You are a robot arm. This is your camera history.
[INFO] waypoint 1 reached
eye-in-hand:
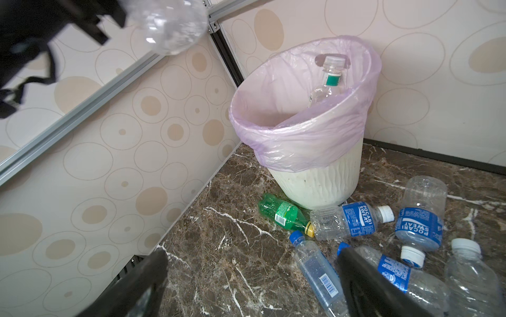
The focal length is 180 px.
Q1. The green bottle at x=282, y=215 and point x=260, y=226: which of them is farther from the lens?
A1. point x=260, y=226

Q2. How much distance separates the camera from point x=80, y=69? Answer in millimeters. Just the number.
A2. 439

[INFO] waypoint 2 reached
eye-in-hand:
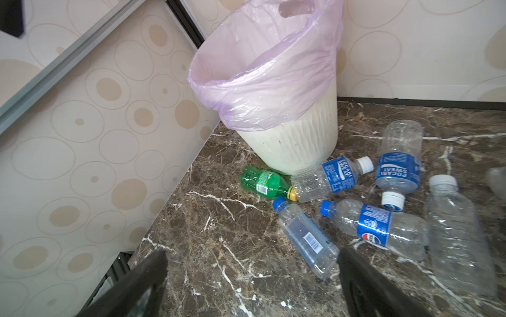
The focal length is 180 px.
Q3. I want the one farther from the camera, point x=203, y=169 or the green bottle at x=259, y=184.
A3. point x=203, y=169

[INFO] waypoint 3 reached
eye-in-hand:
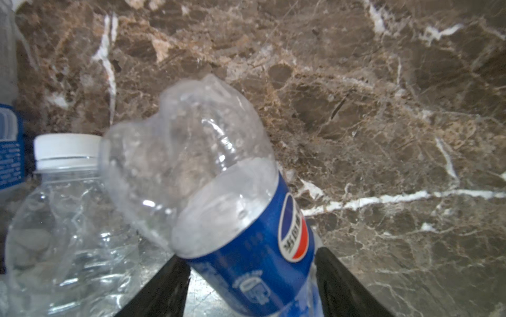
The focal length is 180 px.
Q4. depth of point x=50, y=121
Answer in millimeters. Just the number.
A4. 126

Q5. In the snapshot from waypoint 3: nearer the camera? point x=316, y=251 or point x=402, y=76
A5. point x=316, y=251

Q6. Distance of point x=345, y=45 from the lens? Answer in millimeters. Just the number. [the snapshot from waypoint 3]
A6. 127

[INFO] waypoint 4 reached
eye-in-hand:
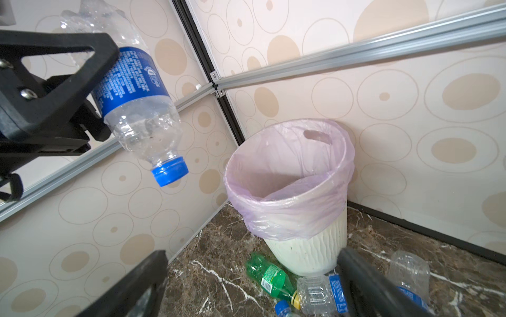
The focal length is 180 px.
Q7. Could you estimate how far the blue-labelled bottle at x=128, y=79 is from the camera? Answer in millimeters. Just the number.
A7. 142

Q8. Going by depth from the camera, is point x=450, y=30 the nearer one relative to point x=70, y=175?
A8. yes

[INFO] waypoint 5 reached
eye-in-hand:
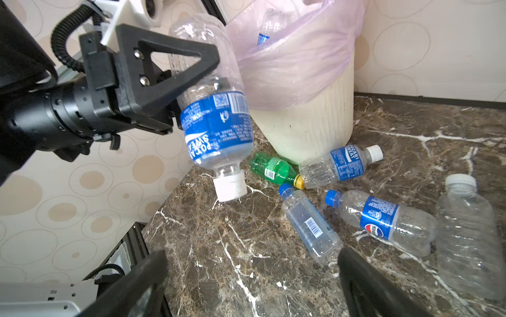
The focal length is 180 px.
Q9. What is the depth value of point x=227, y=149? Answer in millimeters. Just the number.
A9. 155

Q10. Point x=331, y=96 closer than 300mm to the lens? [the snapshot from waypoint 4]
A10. no

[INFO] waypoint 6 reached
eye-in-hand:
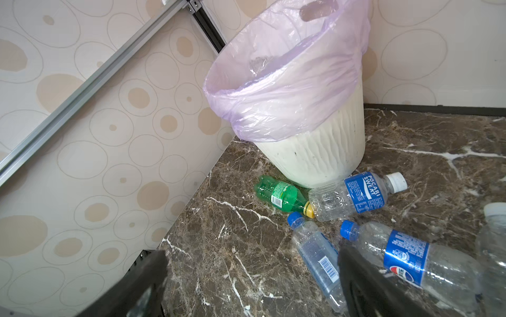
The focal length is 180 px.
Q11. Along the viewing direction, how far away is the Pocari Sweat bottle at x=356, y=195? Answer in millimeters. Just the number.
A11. 312

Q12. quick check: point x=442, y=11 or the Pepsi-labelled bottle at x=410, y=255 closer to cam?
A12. Pepsi-labelled bottle at x=410, y=255

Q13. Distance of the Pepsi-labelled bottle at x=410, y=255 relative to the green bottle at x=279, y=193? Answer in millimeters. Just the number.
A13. 227

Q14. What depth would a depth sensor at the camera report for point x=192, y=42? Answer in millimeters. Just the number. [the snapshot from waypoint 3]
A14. 124

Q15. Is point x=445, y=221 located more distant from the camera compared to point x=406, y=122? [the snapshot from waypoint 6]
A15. no

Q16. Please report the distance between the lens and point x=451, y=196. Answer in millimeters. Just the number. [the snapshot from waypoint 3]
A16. 138

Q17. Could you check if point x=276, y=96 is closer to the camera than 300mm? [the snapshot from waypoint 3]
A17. yes

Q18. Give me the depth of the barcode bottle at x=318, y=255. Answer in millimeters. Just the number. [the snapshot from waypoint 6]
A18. 298

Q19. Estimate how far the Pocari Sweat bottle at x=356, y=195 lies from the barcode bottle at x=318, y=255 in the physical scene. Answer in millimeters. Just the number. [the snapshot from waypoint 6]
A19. 117

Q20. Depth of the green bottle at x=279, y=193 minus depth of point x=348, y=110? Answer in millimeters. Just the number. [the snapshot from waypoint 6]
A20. 124

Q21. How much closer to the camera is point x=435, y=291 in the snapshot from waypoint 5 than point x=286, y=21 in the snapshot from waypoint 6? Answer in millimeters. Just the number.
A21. 120

